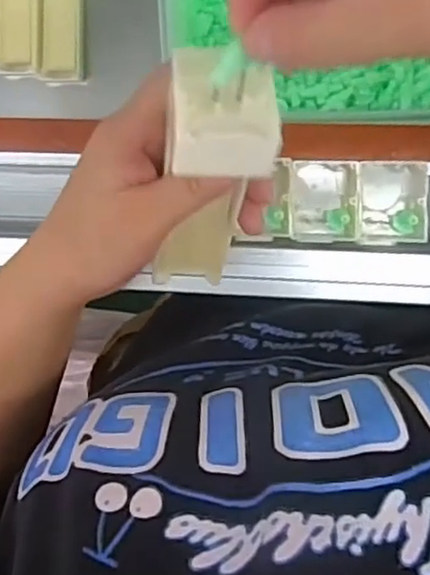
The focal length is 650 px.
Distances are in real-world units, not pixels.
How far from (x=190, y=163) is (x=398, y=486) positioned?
0.435 ft

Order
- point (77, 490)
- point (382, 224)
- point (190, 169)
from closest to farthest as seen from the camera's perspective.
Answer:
point (190, 169), point (77, 490), point (382, 224)

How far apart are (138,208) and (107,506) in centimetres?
10.9

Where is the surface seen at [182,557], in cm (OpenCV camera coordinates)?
(-1.2, 8.9, 23.2)

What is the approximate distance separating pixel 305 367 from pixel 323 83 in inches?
7.79

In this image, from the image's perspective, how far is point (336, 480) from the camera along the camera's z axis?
24.7 centimetres

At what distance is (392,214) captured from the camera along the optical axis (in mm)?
383

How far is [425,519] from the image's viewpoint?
0.239 m

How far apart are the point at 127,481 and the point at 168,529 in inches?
0.92

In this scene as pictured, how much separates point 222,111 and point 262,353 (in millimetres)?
145

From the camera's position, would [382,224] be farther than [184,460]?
Yes

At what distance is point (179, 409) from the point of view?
0.925 feet

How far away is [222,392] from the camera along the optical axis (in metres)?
0.290

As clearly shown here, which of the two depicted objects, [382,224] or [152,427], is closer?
[152,427]

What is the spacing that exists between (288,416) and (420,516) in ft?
0.182

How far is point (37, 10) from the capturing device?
471 mm

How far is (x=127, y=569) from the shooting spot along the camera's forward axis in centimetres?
22.7

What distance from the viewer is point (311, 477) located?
0.814 ft

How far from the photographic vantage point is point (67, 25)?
47.6 centimetres

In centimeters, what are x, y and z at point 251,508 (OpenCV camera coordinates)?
(1.1, 7.6, 24.4)

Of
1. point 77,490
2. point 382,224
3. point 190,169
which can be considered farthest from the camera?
point 382,224

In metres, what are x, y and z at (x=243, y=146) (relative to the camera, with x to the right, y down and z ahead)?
(0.009, -0.047, 0.214)
